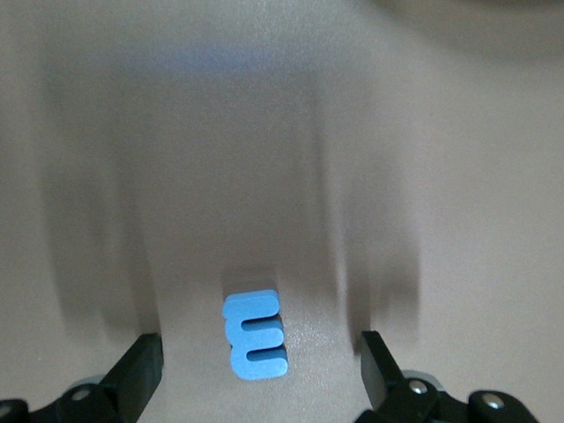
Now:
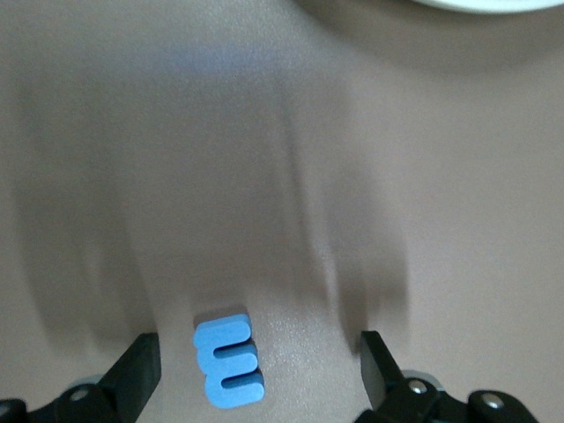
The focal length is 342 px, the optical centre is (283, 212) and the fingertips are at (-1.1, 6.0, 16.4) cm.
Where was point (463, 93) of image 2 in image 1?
[514, 81]
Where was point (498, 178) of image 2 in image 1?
[539, 174]
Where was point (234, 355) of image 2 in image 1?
[261, 329]
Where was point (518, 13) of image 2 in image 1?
out of view
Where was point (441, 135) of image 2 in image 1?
[485, 126]
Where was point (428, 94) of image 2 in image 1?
[478, 81]
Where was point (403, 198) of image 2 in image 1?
[431, 193]
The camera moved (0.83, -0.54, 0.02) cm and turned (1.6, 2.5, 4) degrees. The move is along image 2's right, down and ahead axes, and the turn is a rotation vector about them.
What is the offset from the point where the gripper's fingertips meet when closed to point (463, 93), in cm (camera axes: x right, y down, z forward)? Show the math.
In image 1: (514, 81)
Lens distortion: small
Corrected for the turn = (514, 81) rotated by (-1.6, -2.5, -4) degrees = (482, 81)
Shift in x = 482 − 463 = 19 px
Pixels from centre = 482 − 283 = 199 px
Depth = (focal length × move right − pixels from centre × move ahead) / shift = (342 × 0.83 − 199 × 0.02) / 19 = (283.86 − 3.98) / 19 = 279.88 / 19 = 14.7 cm
Right of the camera = (x − centre x) × depth / focal length = (463 − 283) × 14.7 / 342 = 7.7 cm
Down from the camera = (y − centre y) × depth / focal length = (93 − 212) × 14.7 / 342 = -5.1 cm
From the fingertips = (right, down, depth) − fingertips = (7.7, -5.1, 14.7) − (-1.1, 6.0, 16.4) = (8.8, -11.1, -1.7) cm
Between the fingers? no
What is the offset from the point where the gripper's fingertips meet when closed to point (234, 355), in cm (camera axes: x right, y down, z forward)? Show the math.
In image 1: (261, 329)
Lens distortion: small
Corrected for the turn = (261, 329) rotated by (-1.6, -2.5, -4) degrees = (254, 342)
Shift in x = 254 − 234 = 20 px
Pixels from centre = 254 − 283 = -29 px
Depth = (focal length × move right − pixels from centre × move ahead) / shift = (342 × 0.83 − (-29) × 0.02) / 20 = (283.86 − (-0.58)) / 20 = 284.44 / 20 = 14.2 cm
Right of the camera = (x − centre x) × depth / focal length = (234 − 283) × 14.2 / 342 = -2.0 cm
Down from the camera = (y − centre y) × depth / focal length = (355 − 212) × 14.2 / 342 = 5.9 cm
From the fingertips = (right, down, depth) − fingertips = (-2.0, 5.9, 14.2) − (-1.1, 6.0, 16.4) = (-0.9, -0.1, -2.2) cm
Between the fingers? yes
